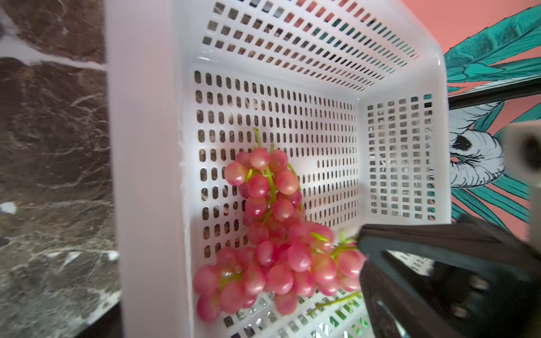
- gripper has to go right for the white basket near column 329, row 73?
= Yes
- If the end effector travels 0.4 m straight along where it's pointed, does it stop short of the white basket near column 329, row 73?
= No
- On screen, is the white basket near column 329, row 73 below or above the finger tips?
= Above
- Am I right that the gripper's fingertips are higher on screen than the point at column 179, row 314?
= Yes
